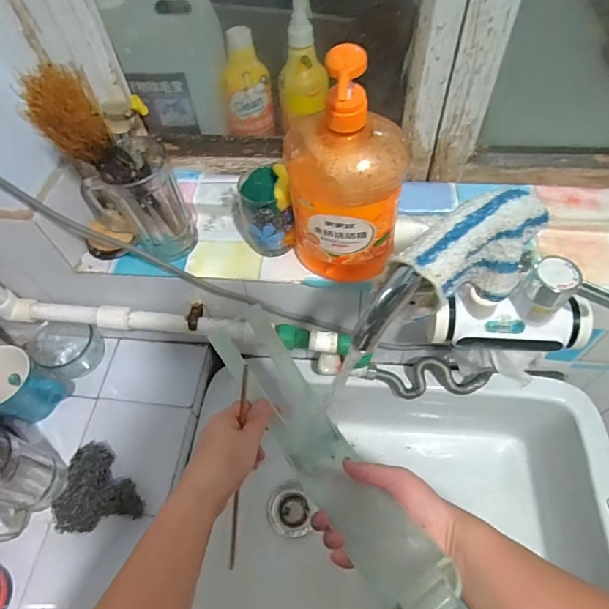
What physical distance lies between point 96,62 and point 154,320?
0.317 meters

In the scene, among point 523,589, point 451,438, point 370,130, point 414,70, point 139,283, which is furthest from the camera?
point 451,438

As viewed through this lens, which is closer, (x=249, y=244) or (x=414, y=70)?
(x=414, y=70)

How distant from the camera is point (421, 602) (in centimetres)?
32.3

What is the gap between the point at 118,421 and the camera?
2.279 ft

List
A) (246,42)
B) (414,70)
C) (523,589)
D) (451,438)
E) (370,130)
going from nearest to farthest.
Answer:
1. (523,589)
2. (370,130)
3. (414,70)
4. (246,42)
5. (451,438)

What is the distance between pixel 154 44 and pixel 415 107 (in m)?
0.339

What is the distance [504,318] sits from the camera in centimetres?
49.7

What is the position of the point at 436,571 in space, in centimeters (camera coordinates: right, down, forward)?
(9.9, 19.9, 33.6)

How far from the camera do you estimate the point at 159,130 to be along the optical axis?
615 mm

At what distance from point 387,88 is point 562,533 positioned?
0.678 meters

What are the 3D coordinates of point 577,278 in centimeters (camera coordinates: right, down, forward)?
(26.8, -2.5, 44.1)

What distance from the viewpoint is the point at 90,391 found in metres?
0.702

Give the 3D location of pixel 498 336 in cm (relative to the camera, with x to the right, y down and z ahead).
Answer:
(21.5, 3.5, 50.0)

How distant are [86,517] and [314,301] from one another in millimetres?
396

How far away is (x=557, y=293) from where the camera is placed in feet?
1.470

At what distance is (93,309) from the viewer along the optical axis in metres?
0.627

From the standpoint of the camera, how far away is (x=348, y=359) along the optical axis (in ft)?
2.180

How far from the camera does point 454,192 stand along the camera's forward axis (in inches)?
23.21

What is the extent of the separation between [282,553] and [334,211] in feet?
2.038

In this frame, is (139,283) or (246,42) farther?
(139,283)

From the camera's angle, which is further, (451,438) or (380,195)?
(451,438)

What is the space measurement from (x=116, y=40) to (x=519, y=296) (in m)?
0.577
